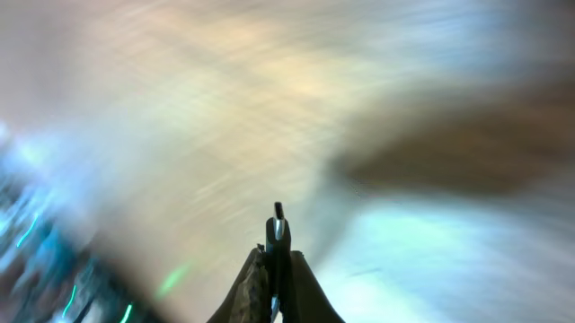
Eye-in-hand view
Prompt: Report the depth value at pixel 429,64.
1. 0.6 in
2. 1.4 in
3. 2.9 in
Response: 3

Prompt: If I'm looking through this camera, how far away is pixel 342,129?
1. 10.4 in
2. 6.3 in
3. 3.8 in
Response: 3

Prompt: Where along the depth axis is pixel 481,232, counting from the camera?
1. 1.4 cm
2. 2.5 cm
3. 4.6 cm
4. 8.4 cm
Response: 4

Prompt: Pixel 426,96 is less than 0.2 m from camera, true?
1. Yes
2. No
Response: 1

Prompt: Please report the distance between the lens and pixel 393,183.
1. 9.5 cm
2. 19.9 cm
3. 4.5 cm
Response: 1

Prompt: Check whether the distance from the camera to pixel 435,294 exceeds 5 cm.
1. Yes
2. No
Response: 1

